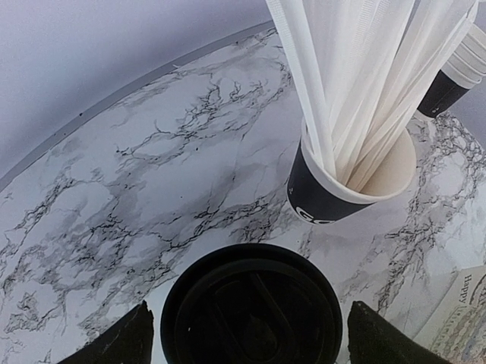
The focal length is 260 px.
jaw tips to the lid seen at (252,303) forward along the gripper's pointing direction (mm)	10
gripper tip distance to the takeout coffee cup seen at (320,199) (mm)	108
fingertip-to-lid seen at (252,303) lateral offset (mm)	1 right
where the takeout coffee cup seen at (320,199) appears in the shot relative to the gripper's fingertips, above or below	above
